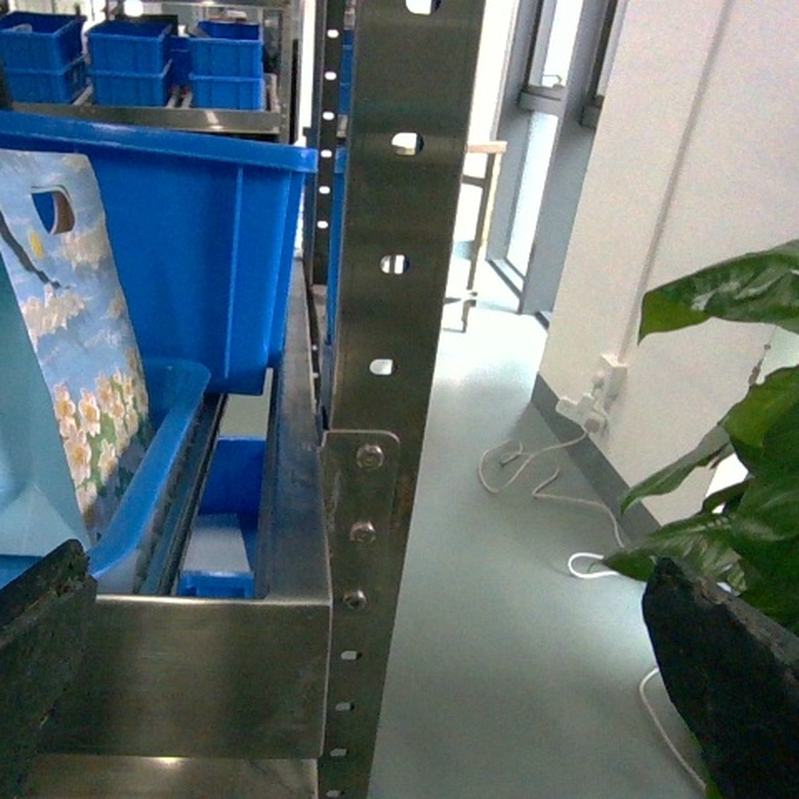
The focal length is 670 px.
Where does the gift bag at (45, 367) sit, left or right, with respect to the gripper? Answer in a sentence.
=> From the hand's current position, the gift bag at (45, 367) is to the left.
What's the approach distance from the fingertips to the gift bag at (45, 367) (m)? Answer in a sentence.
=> The remaining forward travel before the fingers are even with the gift bag at (45, 367) is 0.146m.
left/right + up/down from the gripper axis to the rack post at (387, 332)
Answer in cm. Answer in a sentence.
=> To line the gripper up with the rack post at (387, 332) in its own frame, it should move 2.4cm to the right and 4.8cm down.
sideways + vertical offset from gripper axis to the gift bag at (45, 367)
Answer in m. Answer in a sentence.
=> The sideways and vertical offset from the gripper's axis to the gift bag at (45, 367) is 0.109m to the left and 0.038m down.
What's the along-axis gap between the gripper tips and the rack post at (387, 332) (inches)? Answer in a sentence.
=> The forward offset of the rack post at (387, 332) from the gripper's fingertips along the gripper's axis is 8.0in.
